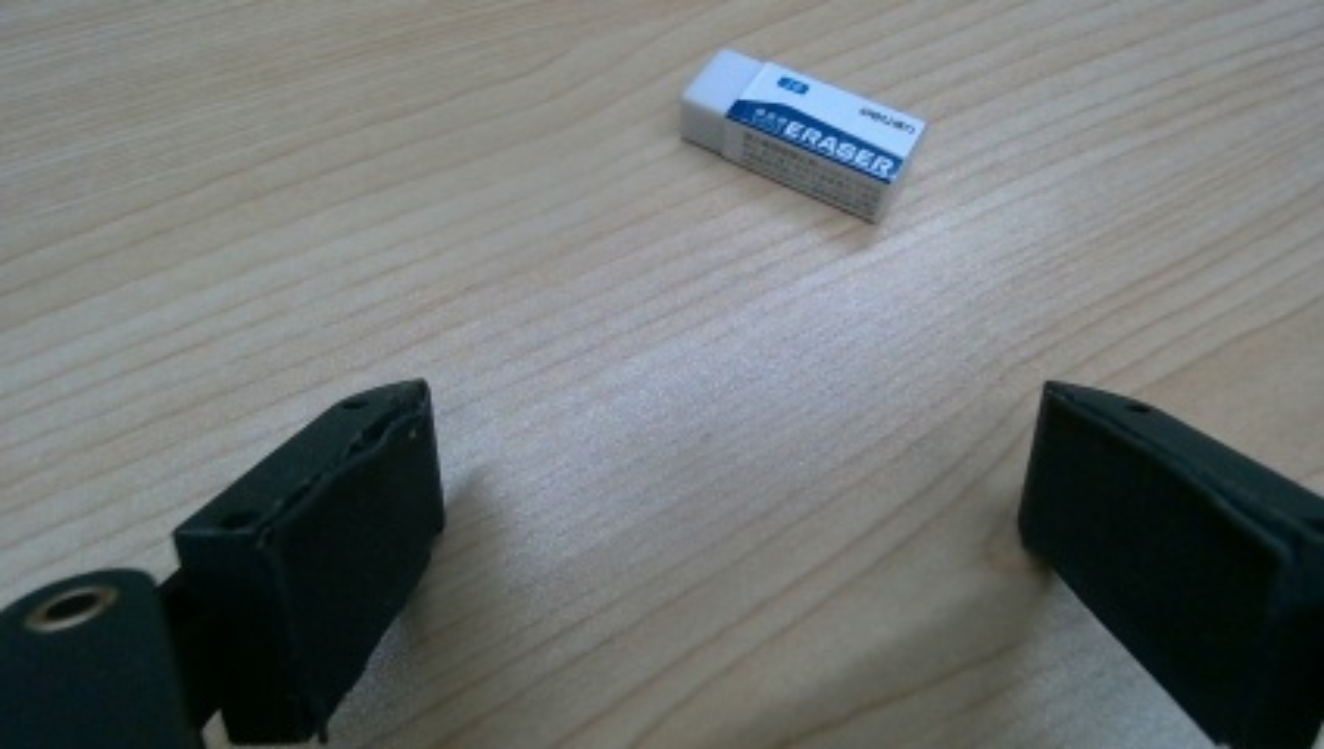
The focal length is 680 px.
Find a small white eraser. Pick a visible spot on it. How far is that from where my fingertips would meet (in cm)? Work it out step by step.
Where the fingertips would meet: at (720, 420), depth ≈ 11.4 cm
Small white eraser: at (819, 138), depth ≈ 12.1 cm
Forward = object depth − fingertip depth = 12.1 − 11.4 = 0.7 cm
Right of the fingertips ≈ 1.9 cm
Down from the fingertips ≈ -5.0 cm
Straight-line distance = √(forward² + right² + down²) = √(0.7² + 1.9² + (-5.0)²) = 5.4 cm
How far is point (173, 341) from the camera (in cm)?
11.5
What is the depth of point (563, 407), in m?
0.11
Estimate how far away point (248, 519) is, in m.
0.06
